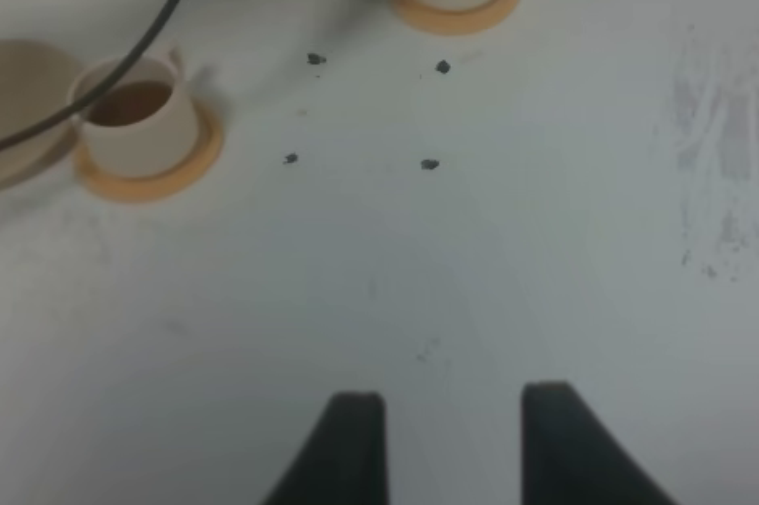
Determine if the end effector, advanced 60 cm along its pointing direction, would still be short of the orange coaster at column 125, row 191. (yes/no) no
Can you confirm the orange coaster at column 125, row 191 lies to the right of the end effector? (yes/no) no
